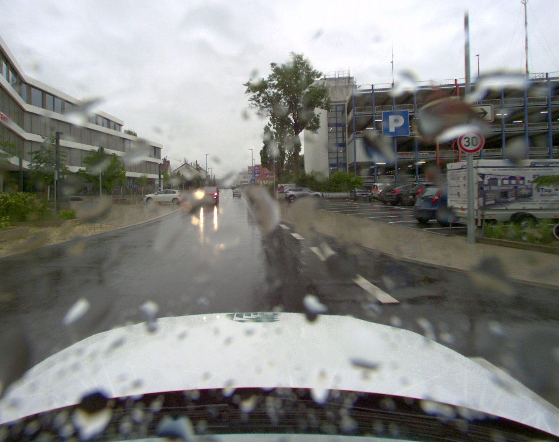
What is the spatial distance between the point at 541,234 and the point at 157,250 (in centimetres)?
912

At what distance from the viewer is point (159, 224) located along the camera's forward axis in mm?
13693

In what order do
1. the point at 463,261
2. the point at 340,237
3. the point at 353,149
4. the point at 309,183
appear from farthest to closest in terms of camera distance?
the point at 353,149, the point at 309,183, the point at 340,237, the point at 463,261

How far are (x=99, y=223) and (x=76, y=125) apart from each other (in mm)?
52484

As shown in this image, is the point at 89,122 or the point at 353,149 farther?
the point at 89,122

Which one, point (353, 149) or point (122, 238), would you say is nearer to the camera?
point (122, 238)

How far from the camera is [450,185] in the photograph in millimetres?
11065

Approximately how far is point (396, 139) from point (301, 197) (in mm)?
17070

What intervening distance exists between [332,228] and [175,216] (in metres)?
22.0

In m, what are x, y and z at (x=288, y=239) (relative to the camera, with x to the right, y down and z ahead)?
(0.23, 0.54, 10.31)

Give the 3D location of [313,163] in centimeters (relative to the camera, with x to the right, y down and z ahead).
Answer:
(570, -993, 5715)

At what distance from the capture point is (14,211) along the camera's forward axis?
12.2 m

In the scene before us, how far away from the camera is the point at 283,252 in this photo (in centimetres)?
801

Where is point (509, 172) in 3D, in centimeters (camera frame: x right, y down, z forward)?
(647, -140, 992)

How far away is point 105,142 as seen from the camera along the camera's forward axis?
62126 millimetres

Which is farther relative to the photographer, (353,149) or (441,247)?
(353,149)

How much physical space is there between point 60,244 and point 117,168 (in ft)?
97.7

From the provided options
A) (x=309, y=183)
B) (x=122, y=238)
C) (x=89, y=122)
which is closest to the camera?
(x=122, y=238)

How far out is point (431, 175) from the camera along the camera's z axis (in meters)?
9.23

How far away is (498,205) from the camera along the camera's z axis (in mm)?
9794

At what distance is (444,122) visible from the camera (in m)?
10.6

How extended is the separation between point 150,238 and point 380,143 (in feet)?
148

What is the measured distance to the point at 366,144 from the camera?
44.2 metres
